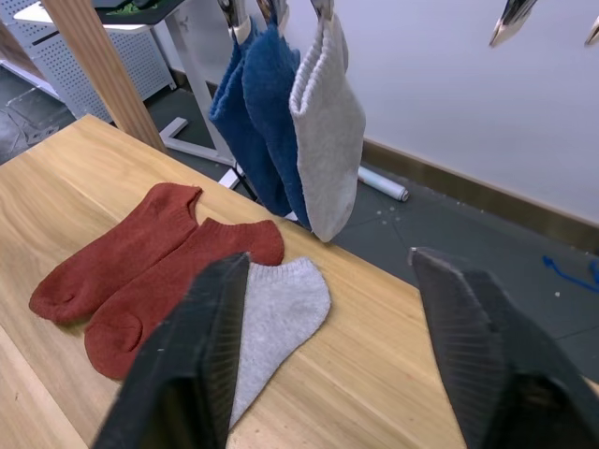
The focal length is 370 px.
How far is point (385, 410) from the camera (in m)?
0.250
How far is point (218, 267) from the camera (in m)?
0.084
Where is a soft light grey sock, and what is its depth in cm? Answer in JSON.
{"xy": [328, 112], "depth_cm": 24.9}
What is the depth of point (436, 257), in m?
0.088
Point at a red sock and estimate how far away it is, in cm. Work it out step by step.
Location: (86, 280)
Endpoints: (43, 318), (199, 188)
Span in the image = sqrt((199 - 43)**2 + (318 - 188)**2) = 203 px
Actual span ~ 19.1 cm
Depth = focal length * actual span / span in the image = 370 * 19.1 / 203 = 34.8 cm
